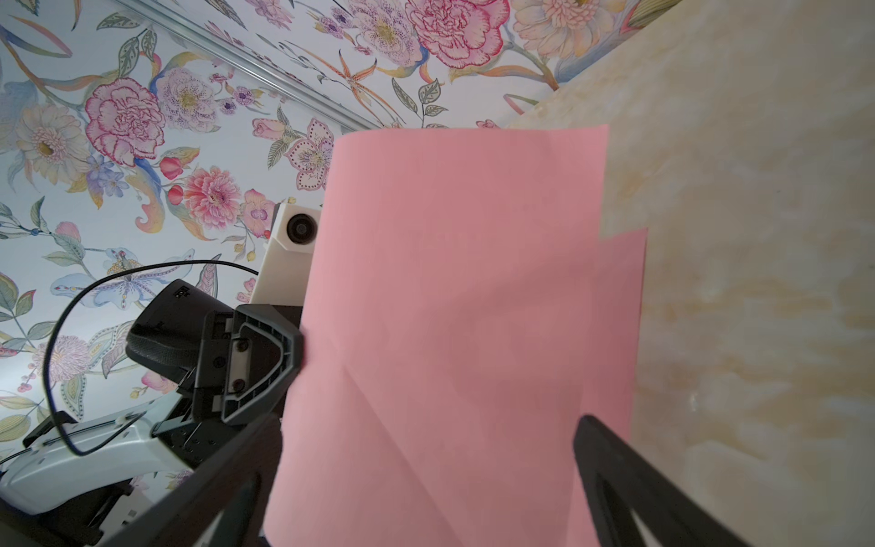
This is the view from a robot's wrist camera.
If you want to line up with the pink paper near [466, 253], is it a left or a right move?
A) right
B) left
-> A
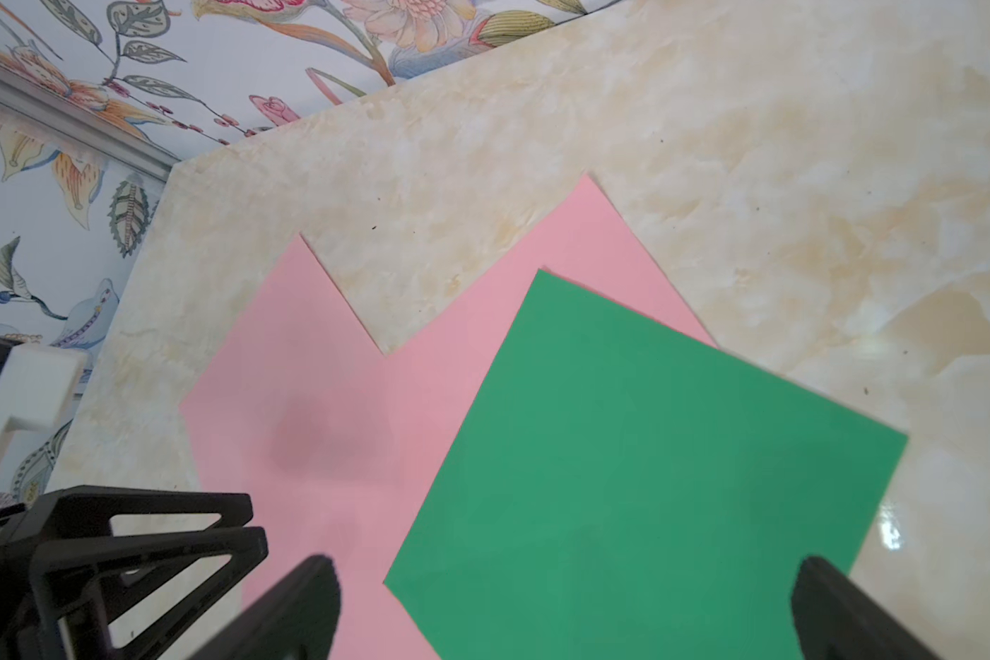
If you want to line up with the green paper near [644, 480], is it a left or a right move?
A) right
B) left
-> A
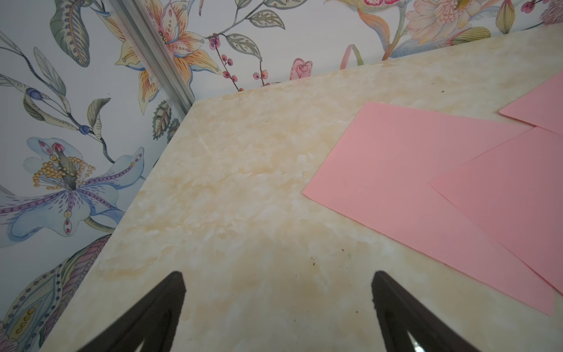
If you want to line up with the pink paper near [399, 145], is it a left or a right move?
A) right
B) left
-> A
